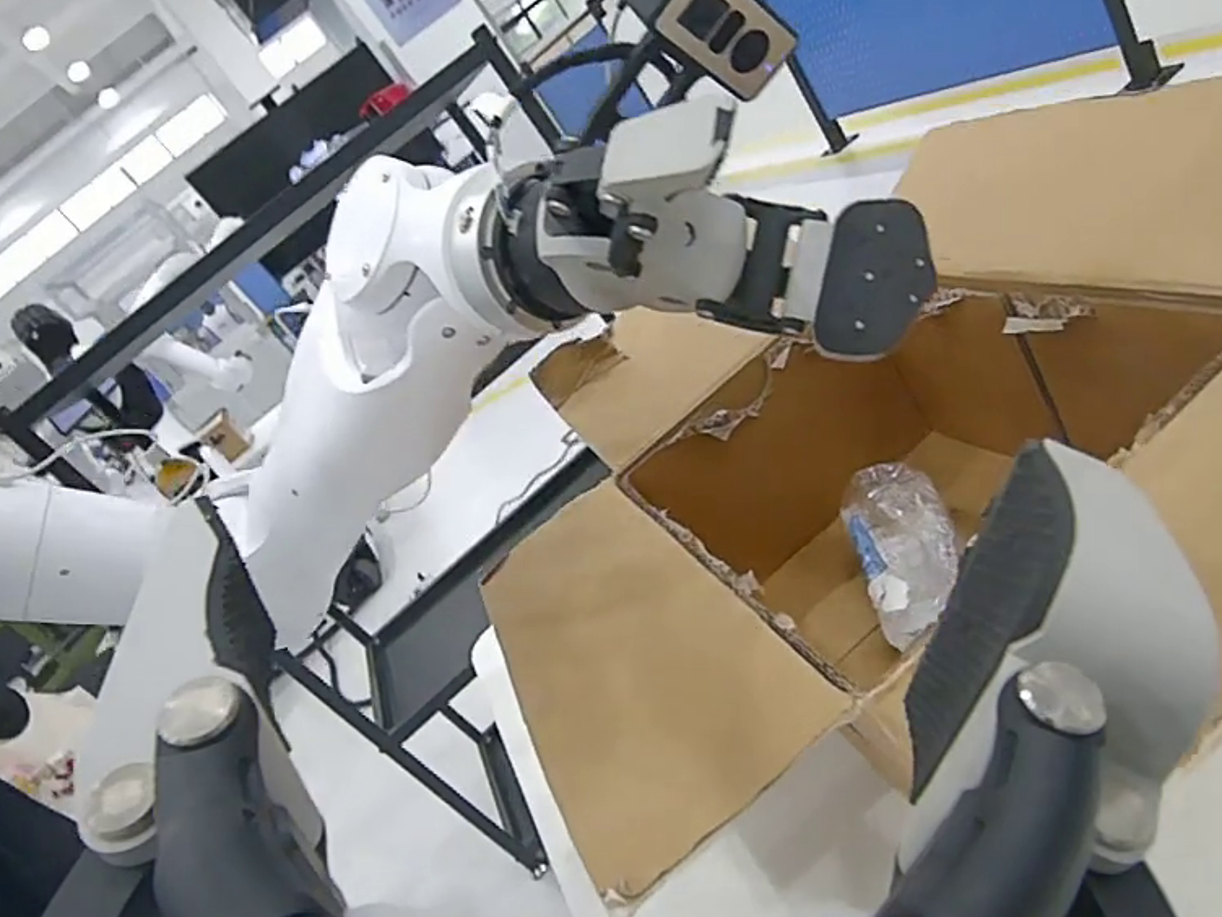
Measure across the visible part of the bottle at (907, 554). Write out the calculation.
True size ~ 6.7 cm
Edge pixels: (862, 570), (959, 537)
Apparent size = sqrt((959 - 862)**2 + (570 - 537)**2) = 102 px
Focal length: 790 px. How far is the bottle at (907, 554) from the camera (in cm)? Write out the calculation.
Distance = focal length * true size / apparent size = 790 * 6.7 / 102 = 51.9 cm
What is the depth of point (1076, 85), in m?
2.303
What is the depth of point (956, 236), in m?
0.496
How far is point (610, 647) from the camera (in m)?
0.396
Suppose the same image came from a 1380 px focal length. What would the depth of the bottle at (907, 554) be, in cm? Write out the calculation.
Distance = focal length * true size / apparent size = 1380 * 6.7 / 102 = 90.6 cm
